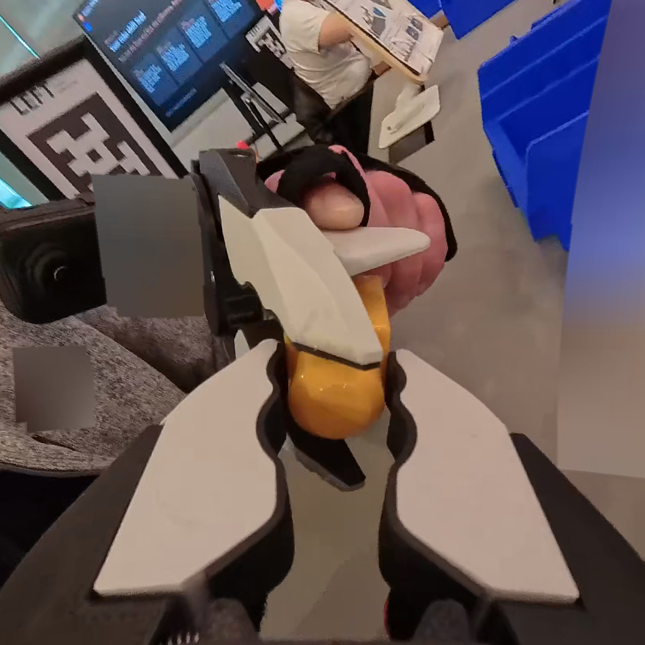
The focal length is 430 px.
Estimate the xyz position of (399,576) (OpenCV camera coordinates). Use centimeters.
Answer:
(1.4, 4.5, 6.9)

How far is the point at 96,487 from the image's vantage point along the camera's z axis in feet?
0.252

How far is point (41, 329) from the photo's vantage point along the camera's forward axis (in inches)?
13.16

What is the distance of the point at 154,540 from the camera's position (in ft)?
0.218

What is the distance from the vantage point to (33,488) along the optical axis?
29.0 centimetres

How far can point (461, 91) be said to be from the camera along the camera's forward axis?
1.059 m

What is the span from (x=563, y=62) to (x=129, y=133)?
2.217 ft

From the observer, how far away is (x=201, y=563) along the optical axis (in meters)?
0.062

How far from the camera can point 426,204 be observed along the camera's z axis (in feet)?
0.673

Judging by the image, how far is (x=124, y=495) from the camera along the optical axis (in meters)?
0.075

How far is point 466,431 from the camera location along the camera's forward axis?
90mm

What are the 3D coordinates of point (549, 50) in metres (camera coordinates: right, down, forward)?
(0.216, -0.250, 0.438)

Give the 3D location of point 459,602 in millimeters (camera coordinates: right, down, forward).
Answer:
(21, 43, 59)
